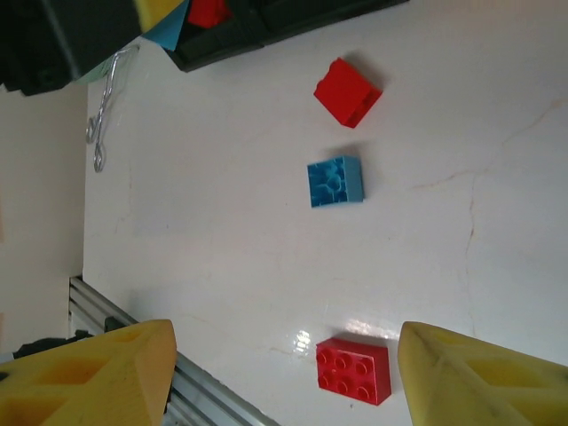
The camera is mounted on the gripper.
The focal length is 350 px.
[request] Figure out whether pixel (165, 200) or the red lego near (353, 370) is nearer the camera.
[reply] the red lego near (353, 370)
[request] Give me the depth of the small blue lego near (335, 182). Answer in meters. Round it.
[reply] 0.25 meters
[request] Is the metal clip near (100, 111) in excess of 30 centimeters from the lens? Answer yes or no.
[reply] yes
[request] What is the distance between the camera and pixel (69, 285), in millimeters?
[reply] 717 millimeters
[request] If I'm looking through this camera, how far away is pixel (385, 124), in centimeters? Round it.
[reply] 23 centimeters
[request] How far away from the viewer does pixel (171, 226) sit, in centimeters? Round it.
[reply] 43 centimeters
